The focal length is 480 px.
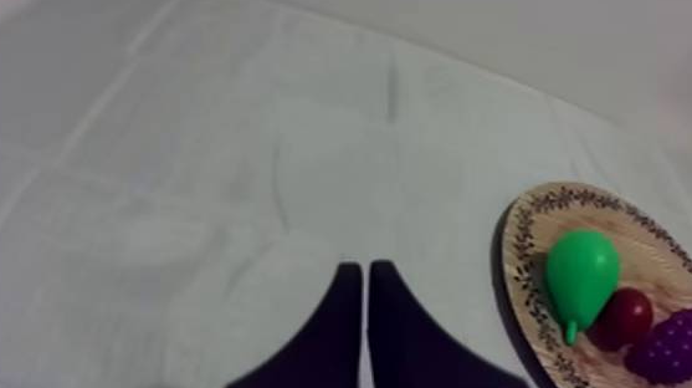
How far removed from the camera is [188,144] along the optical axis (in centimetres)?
40.4

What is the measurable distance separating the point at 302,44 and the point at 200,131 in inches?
8.20

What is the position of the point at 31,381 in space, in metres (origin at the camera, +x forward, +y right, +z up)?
(0.237, -0.198, -0.117)

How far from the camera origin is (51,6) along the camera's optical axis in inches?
19.58

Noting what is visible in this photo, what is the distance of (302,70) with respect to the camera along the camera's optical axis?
1.721 feet

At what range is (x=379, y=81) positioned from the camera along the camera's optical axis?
0.55m

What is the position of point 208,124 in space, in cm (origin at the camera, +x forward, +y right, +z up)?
(42.8, -12.7, 6.3)

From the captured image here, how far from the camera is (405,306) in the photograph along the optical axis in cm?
10.3

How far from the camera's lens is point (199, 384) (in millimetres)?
266

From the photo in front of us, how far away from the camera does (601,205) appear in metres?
0.48

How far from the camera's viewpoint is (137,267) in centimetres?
31.2

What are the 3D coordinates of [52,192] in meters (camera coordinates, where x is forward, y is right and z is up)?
(0.334, -0.235, 0.001)

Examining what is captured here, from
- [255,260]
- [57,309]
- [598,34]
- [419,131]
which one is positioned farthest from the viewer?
[598,34]

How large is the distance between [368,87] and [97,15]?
349 mm

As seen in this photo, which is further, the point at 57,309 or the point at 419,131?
the point at 419,131

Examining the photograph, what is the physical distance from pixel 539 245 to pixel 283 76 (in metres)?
0.31

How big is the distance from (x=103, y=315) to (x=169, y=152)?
161 mm

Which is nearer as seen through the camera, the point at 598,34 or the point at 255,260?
the point at 255,260

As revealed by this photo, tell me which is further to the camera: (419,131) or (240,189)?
(419,131)

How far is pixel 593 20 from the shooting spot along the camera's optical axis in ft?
1.91

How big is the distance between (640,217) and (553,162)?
12.6 centimetres

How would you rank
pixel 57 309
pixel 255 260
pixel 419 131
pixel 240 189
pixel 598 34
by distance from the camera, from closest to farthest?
1. pixel 57 309
2. pixel 255 260
3. pixel 240 189
4. pixel 419 131
5. pixel 598 34

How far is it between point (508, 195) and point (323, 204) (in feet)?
0.63
